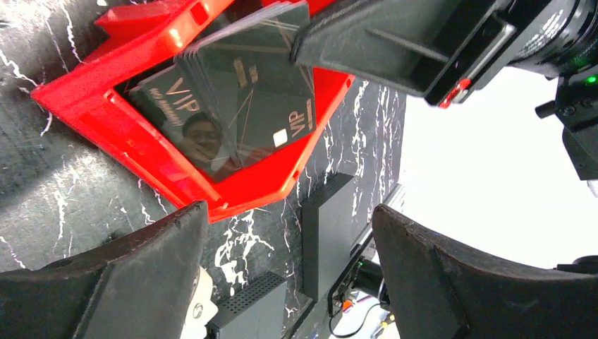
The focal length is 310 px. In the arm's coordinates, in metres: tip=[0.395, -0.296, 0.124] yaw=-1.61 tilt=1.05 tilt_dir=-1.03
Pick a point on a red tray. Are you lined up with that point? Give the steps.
Red tray: pixel (130, 134)
Spot straight below the gripper: (205, 180)
Offset right in the picture ≈ -0.034 m
Offset up in the picture ≈ 0.034 m
Picture right, in the arm's axes = (cos(yaw), sin(yaw)) = (cos(-1.61), sin(-1.61)) = (-0.039, -0.999)
Picture up, in the arm's axes = (-sin(yaw), cos(yaw)) = (0.999, -0.039)
Move = offset right × picture right + offset up × picture up = -0.034 × (-0.039, -0.999) + 0.034 × (0.999, -0.039) = (0.035, 0.033) m
New position = tip + move = (0.395, -0.296) + (0.035, 0.033) = (0.430, -0.263) m
Distance to move = √(0.035² + 0.033²) = 0.048 m
Lined up (within 0.02 m)? 0.048 ≥ 0.02, so no
